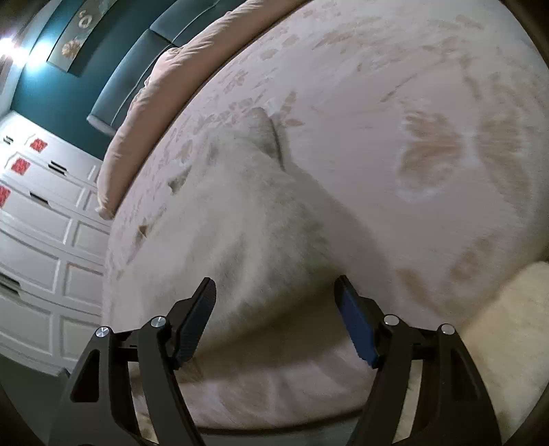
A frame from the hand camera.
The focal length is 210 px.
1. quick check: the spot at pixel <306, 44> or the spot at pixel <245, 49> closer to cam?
spot at pixel <306, 44>
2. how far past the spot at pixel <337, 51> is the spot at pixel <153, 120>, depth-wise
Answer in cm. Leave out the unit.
44.4
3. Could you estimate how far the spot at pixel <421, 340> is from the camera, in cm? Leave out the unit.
6.1
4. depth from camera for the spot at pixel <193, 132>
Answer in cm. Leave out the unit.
41.3
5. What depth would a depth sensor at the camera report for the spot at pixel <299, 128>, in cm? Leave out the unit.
18.8
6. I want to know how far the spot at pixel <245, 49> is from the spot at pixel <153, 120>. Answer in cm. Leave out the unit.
43.0
